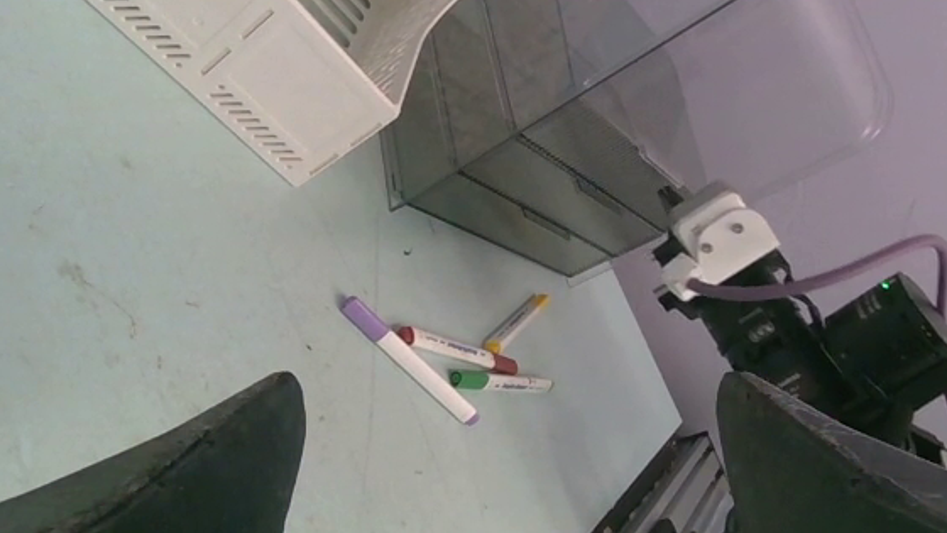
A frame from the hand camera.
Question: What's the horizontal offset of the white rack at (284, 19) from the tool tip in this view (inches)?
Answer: left by 4.6 inches

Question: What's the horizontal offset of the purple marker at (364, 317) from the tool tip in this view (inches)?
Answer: left by 3.5 inches

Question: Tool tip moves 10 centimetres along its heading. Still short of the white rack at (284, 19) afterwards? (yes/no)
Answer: yes

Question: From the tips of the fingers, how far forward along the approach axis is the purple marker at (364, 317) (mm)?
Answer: 194 millimetres

